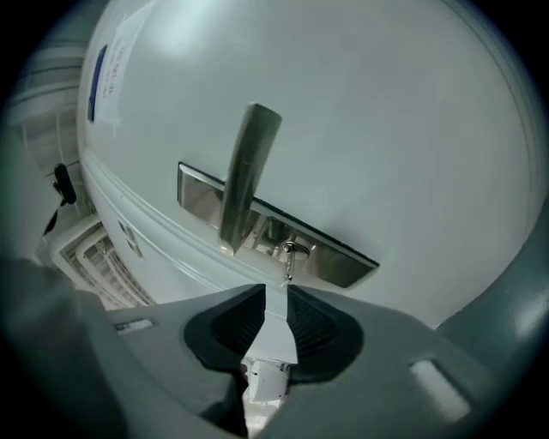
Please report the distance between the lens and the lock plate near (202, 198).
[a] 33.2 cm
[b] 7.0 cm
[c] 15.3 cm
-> c
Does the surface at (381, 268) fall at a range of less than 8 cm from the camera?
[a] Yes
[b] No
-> b
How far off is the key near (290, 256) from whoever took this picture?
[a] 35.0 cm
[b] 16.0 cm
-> b
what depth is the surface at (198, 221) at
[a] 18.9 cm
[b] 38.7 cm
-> a
